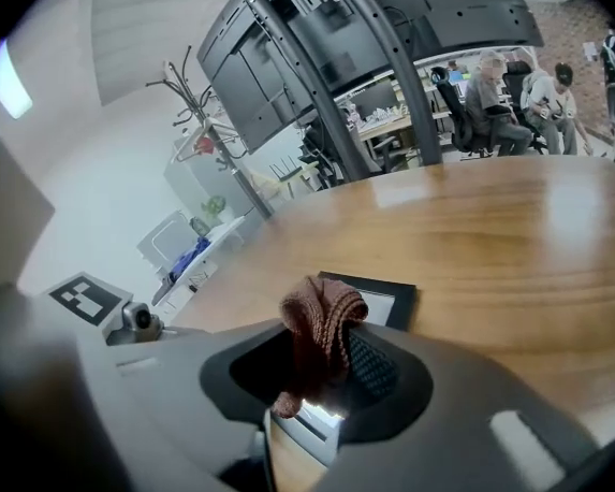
Let me check the distance from the brown knitted cloth at [322, 312] to the spot at pixel [328, 333]. I need it in cm. 1.3
Does the camera see the spot at pixel [260, 228] at a greater distance than the brown knitted cloth at [322, 312]? yep
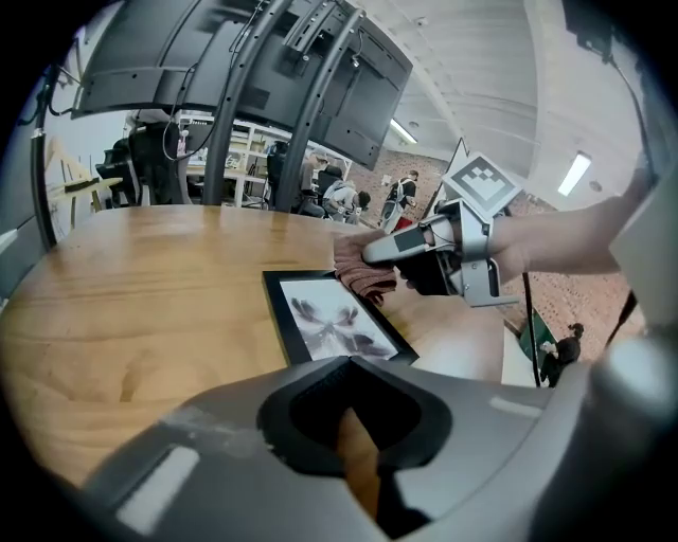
Let me check the distance from the spot at pixel [418, 302] to the cloth at [364, 278]. I need it in cm. 12.9
Does the camera see the spot at pixel [418, 302] at a greater distance than the cloth at [364, 278]? yep
